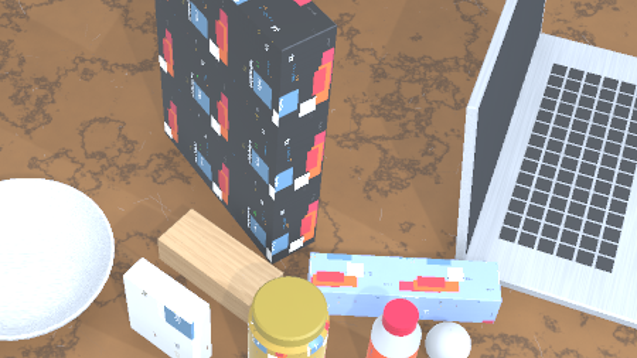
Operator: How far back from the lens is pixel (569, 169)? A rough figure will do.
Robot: About 44 inches.
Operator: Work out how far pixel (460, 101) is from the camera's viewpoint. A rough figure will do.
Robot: About 47 inches.
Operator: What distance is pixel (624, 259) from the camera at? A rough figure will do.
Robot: About 42 inches.
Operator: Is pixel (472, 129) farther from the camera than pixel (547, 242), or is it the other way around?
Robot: Pixel (547, 242).
